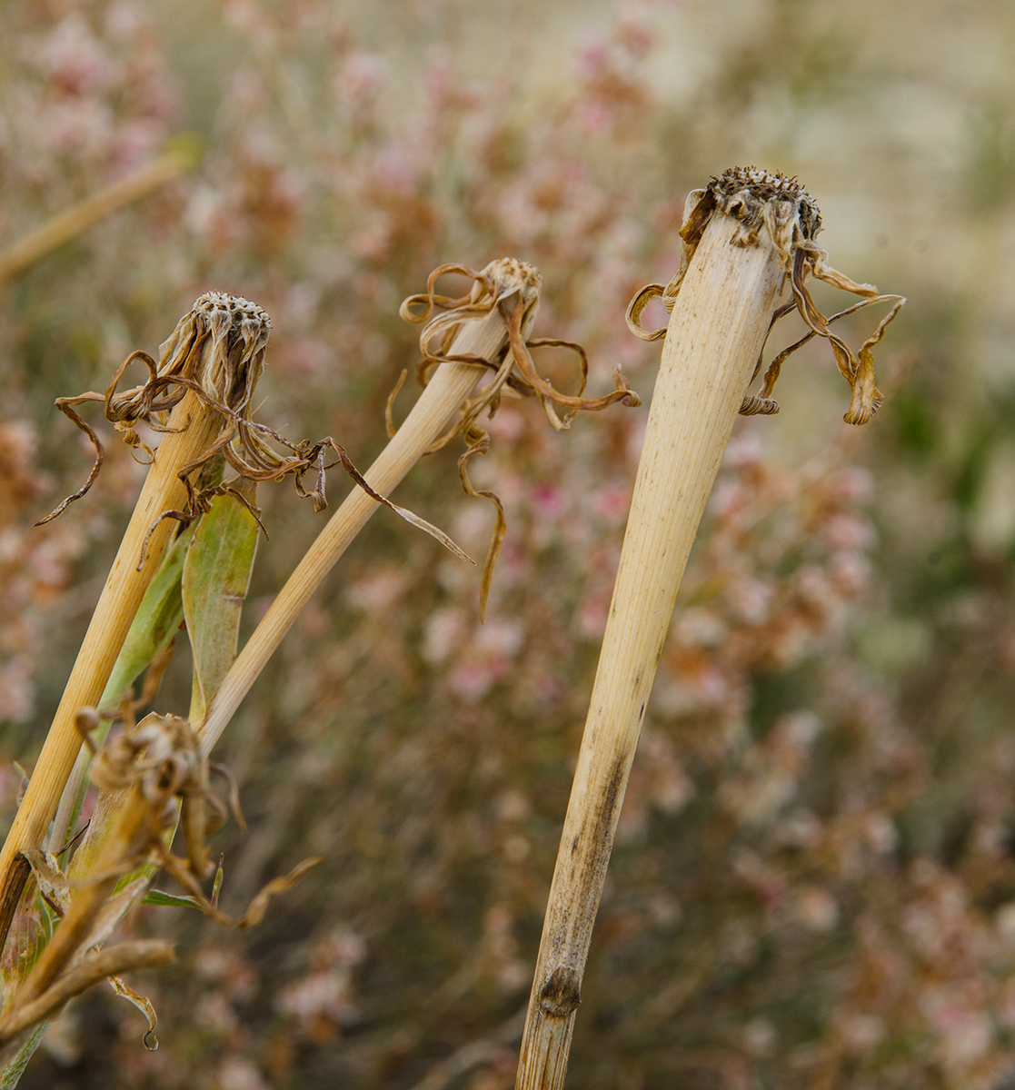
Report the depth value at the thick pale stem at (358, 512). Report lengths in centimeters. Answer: Approximately 14.5 centimeters.
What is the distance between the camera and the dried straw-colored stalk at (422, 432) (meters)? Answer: Close to 0.148 meters.
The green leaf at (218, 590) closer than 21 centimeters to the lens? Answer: yes
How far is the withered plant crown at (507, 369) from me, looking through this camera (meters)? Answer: Its depth is about 0.152 meters.
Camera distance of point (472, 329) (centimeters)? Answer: Depth: 15.1 centimeters.
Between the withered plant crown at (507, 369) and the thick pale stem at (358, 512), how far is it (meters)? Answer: I'd say 0.022 meters.
